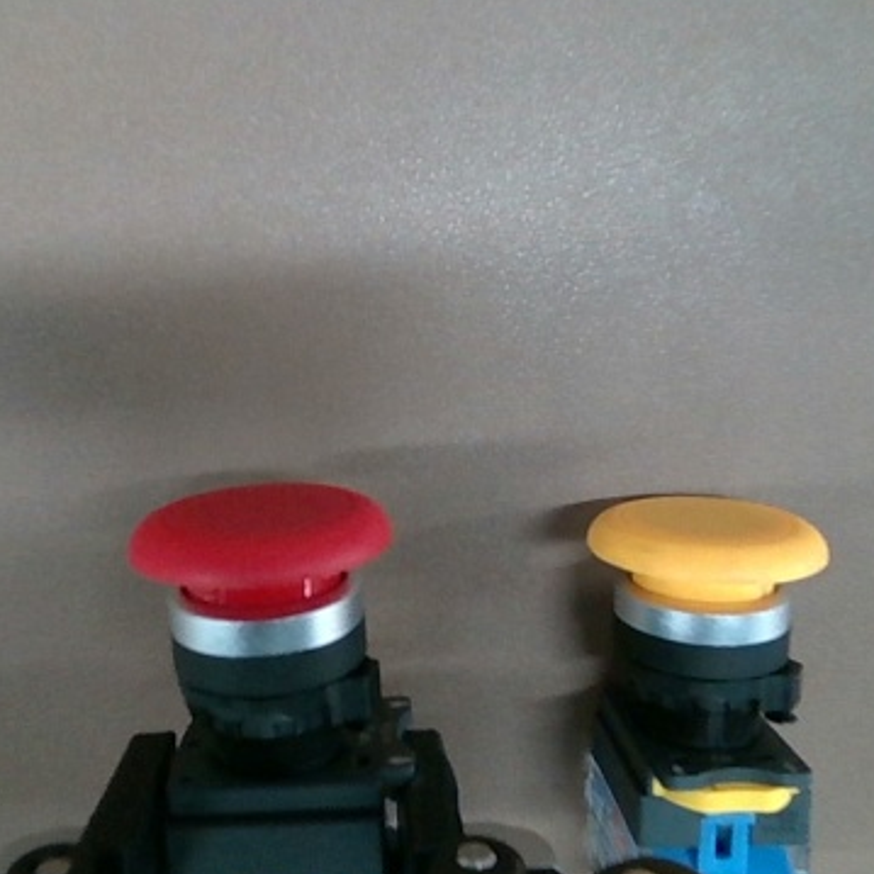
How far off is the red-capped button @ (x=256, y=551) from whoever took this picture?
0.134 m
